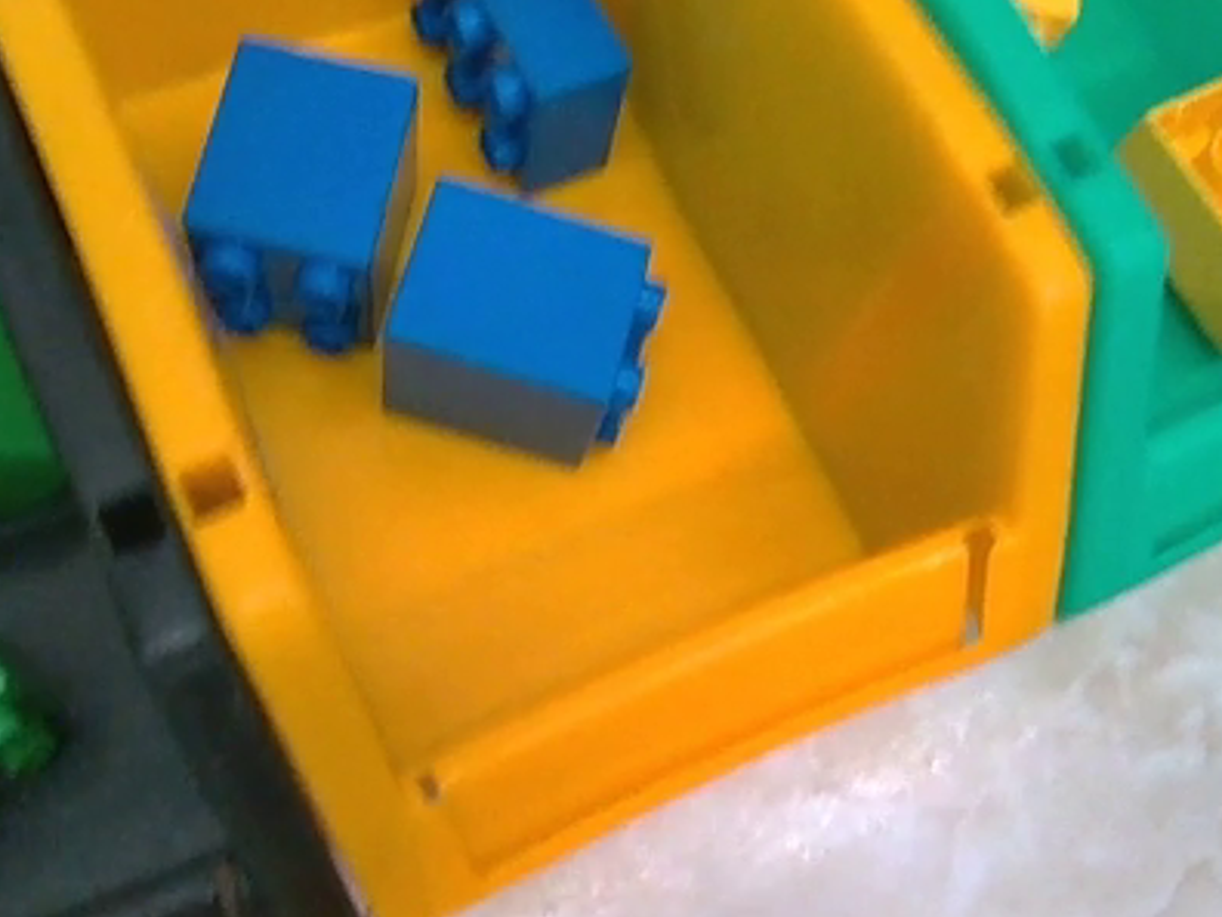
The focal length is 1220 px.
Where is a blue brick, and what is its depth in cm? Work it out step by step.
Pixel: (526, 313)
Edge pixels: (401, 287), (639, 363)
Span in pixels = sqrt((639 - 401)^2 + (363 - 287)^2) = 250 px
Real span: about 4.2 cm
Distance = focal length * real span / span in pixels = 1220 * 4.2 / 250 = 20.5 cm
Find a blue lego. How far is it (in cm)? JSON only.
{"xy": [526, 35], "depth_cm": 21.5}
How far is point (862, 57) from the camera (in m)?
0.175
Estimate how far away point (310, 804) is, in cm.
15.6
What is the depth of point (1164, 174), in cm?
24.0
